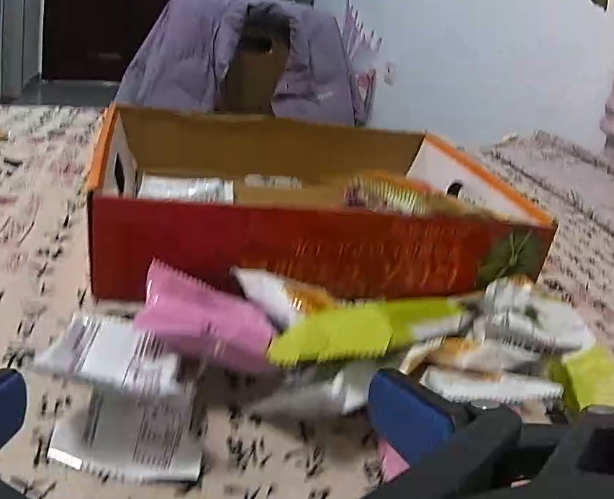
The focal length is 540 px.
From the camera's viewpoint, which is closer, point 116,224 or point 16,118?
point 116,224

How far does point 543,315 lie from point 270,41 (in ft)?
3.669

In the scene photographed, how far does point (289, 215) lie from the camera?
304 millimetres

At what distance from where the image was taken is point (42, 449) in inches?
7.73

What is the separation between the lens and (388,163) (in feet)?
1.846

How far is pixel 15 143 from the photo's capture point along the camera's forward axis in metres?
0.523

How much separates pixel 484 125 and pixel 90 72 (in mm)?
3953

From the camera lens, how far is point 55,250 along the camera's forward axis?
0.343 metres

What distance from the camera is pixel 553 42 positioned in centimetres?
117.0

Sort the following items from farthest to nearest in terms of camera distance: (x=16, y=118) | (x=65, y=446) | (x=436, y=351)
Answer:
(x=16, y=118)
(x=436, y=351)
(x=65, y=446)

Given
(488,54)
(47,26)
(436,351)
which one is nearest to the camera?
(436,351)

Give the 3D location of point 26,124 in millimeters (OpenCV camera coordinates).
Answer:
(-347, -160, 598)

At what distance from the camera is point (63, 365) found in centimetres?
18.4

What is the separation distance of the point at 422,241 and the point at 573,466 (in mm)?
271

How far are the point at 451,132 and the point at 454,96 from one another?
115 millimetres

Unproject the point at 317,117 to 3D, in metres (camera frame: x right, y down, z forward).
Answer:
(0.032, -0.324, 1.311)

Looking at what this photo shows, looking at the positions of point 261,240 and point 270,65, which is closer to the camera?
point 261,240

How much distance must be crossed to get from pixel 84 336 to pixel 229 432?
7.8cm

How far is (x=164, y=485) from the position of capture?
199 millimetres

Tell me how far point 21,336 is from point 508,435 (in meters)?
0.253

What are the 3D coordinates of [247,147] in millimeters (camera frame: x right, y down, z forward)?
(-56, -98, 513)

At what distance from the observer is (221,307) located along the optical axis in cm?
24.9

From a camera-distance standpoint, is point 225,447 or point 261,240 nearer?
point 225,447
